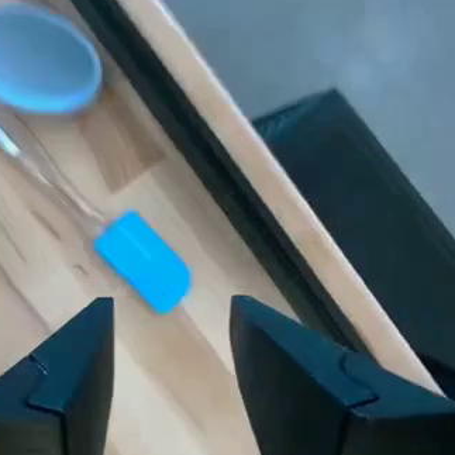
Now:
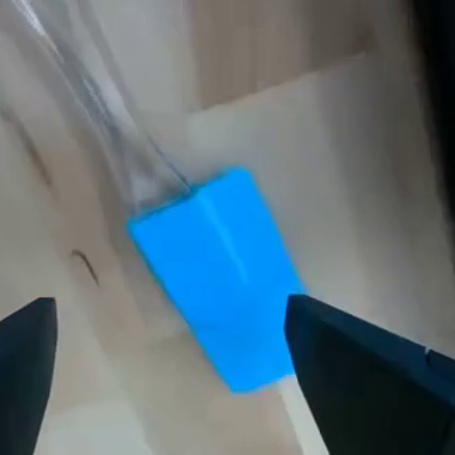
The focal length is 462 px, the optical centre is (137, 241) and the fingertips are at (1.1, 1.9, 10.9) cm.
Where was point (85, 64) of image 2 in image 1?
[62, 188]
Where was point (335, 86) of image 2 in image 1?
[158, 175]
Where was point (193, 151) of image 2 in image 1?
[113, 210]
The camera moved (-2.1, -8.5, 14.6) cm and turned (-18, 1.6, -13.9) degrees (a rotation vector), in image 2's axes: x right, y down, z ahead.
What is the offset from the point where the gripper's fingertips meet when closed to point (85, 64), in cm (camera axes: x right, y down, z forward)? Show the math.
Same point in image 1: (62, 188)
Lens distortion: small
Without the rotation = (62, 188) rotated by (18, -1.6, 13.9) degrees = (76, 10)
Shift in y = 10 − 64 = -54 px
Pixels from centre = 10 − 241 = -231 px
Depth = (focal length × move down − pixels from centre × move ahead) / shift = (462 × (-8.5) − (-231) × 14.6) / (-54) = (-3927 − (-3372.6)) / (-54) = -554.4 / (-54) = 10.3 cm
Right of the camera = (x − centre x) × depth / focal length = (85 − 137) × 10.3 / 462 = -1.2 cm
Down from the camera = (y − centre y) × depth / focal length = (64 − 241) × 10.3 / 462 = -3.9 cm
Offset = (right, down, depth) − fingertips = (-1.2, -3.9, 10.3) − (1.1, 1.9, 10.9) = (-2.3, -5.8, -0.6) cm
Between the fingers? no
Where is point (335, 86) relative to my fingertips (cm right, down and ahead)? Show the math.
Same point in image 1: (158, 175)
Lens distortion: small
Without the rotation = (158, 175) rotated by (18, -1.6, 13.9) degrees = (182, 23)
Shift in x = 182 − 335 = -153 px
Pixels from centre = 182 − 137 = 45 px
Depth = (focal length × move right − pixels from centre × move ahead) / shift = (462 × (-2.1) − 45 × 14.6) / (-153) = (-970.2 − 657) / (-153) = -1627.2 / (-153) = 10.6 cm
Right of the camera = (x − centre x) × depth / focal length = (335 − 137) × 10.6 / 462 = 4.5 cm
Down from the camera = (y − centre y) × depth / focal length = (86 − 241) × 10.6 / 462 = -3.6 cm
Offset = (right, down, depth) − fingertips = (4.5, -3.6, 10.6) − (1.1, 1.9, 10.9) = (3.4, -5.5, -0.3) cm
Between the fingers? no
